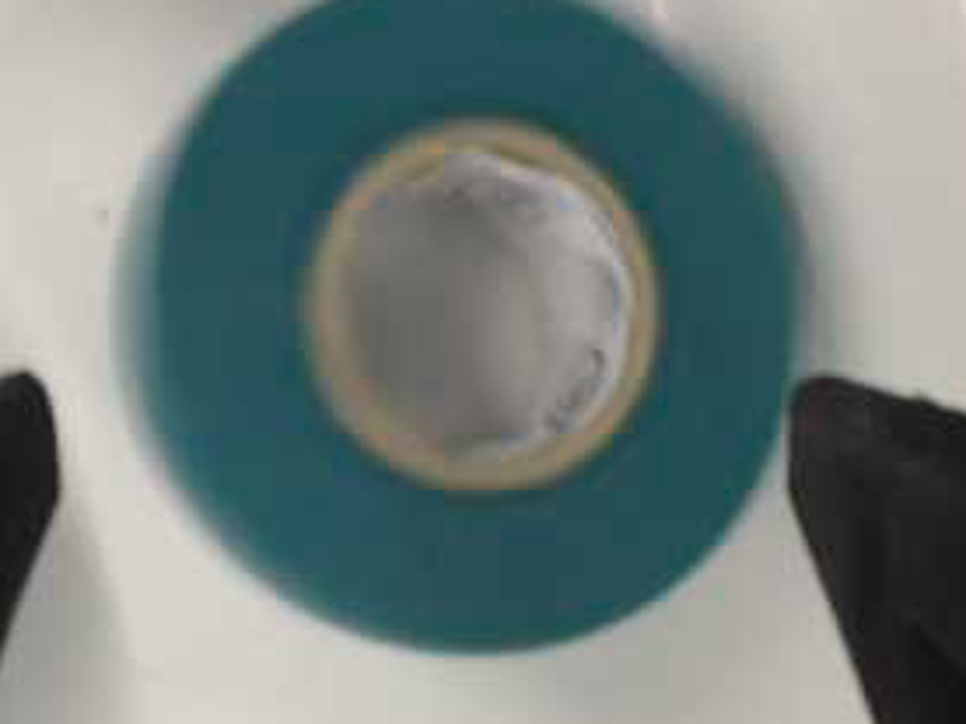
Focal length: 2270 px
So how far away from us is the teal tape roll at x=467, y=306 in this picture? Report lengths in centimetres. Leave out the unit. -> 25.7
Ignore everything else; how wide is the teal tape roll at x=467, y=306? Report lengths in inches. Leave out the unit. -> 2.8
